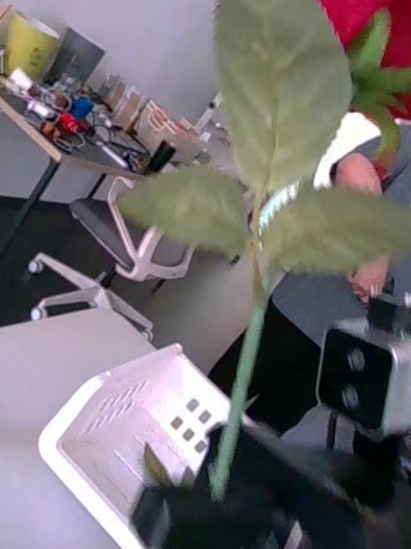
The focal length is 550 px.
The distance from the camera to the surface at (41, 484) is 0.60 meters.
The surface at (48, 217) and the surface at (41, 484) are 2.91 meters apart.
Between the surface at (279, 396) and the surface at (2, 532), the one more in the foreground is the surface at (2, 532).
The range from the camera to the surface at (185, 265) is 2.60 meters.
